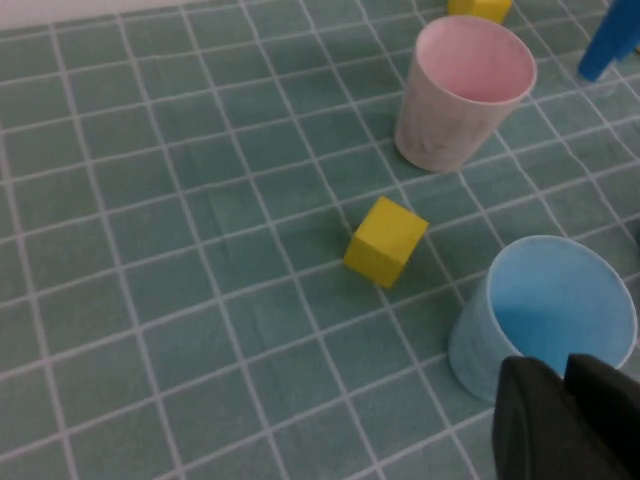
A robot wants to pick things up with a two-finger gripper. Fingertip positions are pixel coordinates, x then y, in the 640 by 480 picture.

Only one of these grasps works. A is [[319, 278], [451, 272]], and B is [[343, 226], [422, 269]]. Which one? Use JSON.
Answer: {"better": "B", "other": "slips"}

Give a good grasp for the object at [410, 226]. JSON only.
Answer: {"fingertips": [[342, 229], [420, 275]]}

